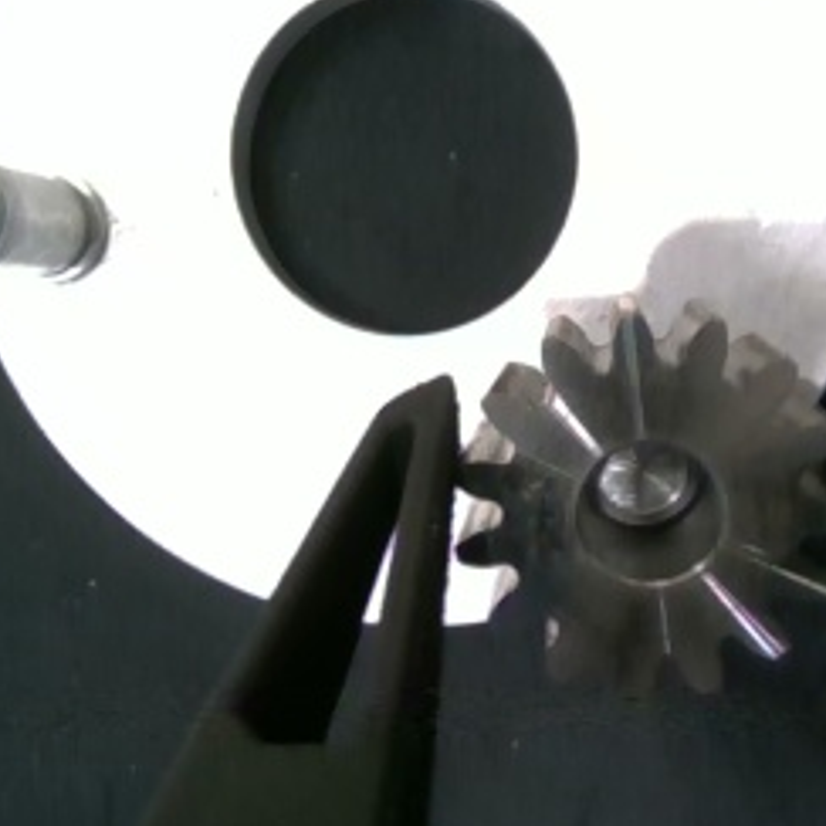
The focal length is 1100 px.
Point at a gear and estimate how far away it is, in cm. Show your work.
Location: (641, 468)
Opposite edges: (653, 333), (653, 685)
Size in the image = 685 - 333 = 352 px
Physical size ≈ 3.8 cm
Depth = focal length * physical size / size in the image = 1100 * 3.8 / 352 = 11.9 cm
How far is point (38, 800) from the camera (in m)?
0.18
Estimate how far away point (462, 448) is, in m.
0.12
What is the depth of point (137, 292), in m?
0.16
